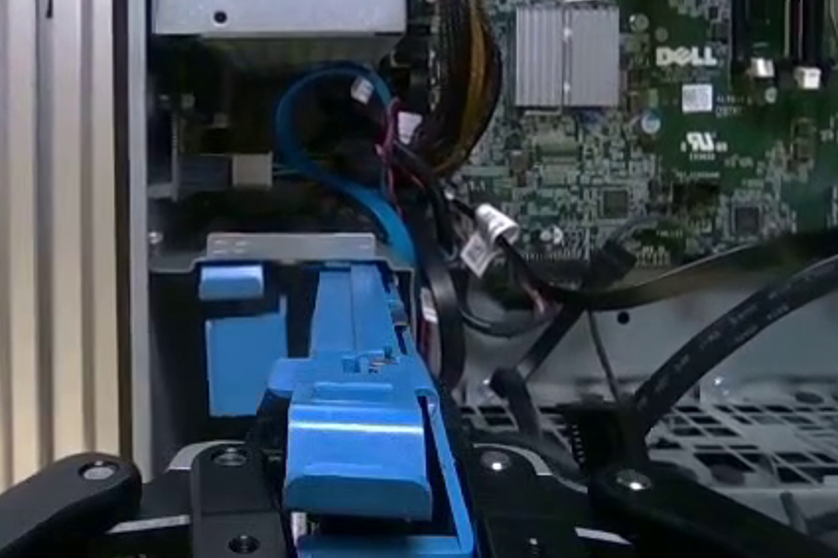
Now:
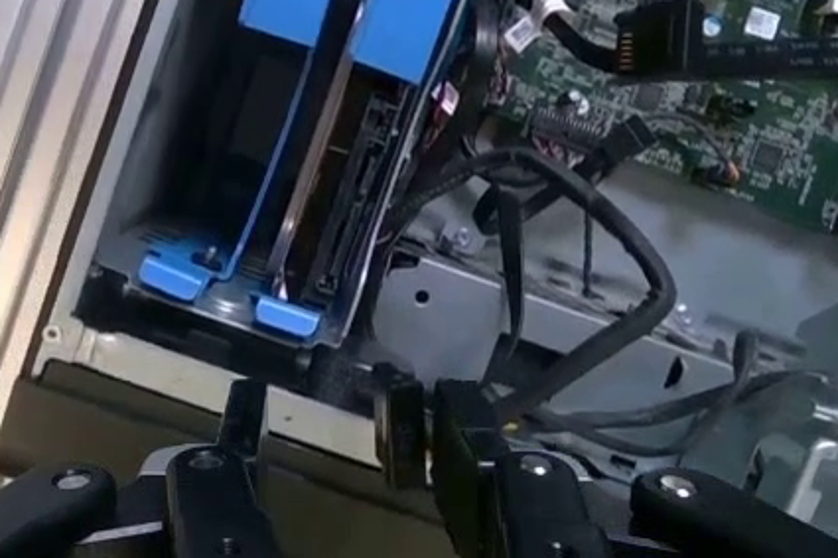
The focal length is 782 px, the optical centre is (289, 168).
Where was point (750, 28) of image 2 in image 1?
[687, 106]
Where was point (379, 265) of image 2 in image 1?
hidden
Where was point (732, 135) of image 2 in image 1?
[706, 210]
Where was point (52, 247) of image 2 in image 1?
hidden
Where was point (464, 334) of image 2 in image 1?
hidden
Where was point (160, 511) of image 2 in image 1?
on the gripper
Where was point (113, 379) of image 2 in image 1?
out of view
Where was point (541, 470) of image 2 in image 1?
on the gripper
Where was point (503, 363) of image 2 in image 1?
out of view
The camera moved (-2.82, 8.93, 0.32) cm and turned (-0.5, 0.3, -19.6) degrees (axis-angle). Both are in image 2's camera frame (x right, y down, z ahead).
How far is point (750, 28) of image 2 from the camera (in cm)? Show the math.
Match in image 1: (687, 106)
Lens distortion: small
Without the rotation = (687, 106) rotated by (0.5, -0.3, 19.6) degrees = (681, 236)
Parallax in y = 236 − 28 = 208 px
Pixels from centre = 236 − 168 = 68 px
Depth = (focal length × move down − pixels from centre × move ahead) / parallax = (782 × 8.93 − 68 × 0.32) / 208 = (6983.26 − 21.76) / 208 = 6961.5 / 208 = 33.5 cm
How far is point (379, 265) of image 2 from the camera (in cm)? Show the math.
Match in image 1: hidden, so can't triangulate
Depth by eye ≈ 25.9 cm
